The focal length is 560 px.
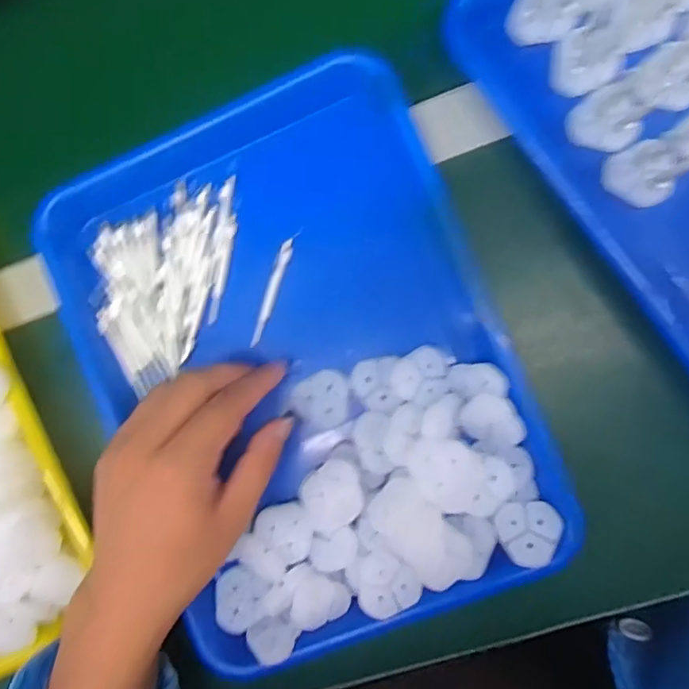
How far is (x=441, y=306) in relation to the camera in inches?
13.56

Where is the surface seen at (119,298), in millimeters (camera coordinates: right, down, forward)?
(-145, -30, 360)

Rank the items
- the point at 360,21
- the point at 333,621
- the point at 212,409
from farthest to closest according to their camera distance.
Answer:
the point at 360,21
the point at 333,621
the point at 212,409

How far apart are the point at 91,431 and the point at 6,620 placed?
131 millimetres

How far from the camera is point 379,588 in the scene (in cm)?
33.3

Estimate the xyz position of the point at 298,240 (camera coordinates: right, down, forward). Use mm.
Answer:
(-30, -67, 359)

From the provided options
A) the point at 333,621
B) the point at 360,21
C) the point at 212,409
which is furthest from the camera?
the point at 360,21

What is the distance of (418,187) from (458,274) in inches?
2.24

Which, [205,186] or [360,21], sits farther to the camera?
[360,21]

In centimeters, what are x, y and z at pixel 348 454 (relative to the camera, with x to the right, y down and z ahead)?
(0.3, 6.7, 34.7)

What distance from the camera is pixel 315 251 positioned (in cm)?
35.9

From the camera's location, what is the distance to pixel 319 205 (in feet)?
1.164

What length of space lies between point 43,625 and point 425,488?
0.258 metres

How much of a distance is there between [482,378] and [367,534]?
0.382 ft

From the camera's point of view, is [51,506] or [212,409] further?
[51,506]

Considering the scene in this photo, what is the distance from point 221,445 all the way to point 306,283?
0.385 ft

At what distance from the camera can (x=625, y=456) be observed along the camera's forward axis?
370 millimetres

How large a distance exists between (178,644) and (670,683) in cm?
29.3

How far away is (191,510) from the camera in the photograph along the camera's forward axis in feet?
0.947

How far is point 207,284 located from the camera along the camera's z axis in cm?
36.6

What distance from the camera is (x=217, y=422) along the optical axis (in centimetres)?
30.6

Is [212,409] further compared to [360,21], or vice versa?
[360,21]

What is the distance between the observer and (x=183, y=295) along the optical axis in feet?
1.196
